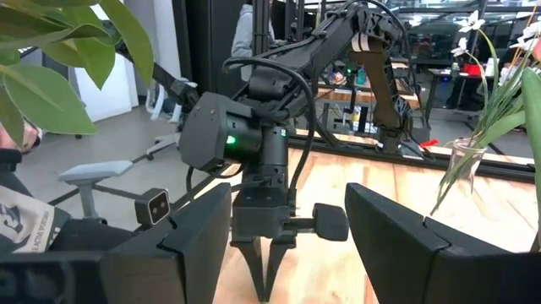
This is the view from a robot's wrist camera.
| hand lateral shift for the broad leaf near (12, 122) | 9.7 cm left |
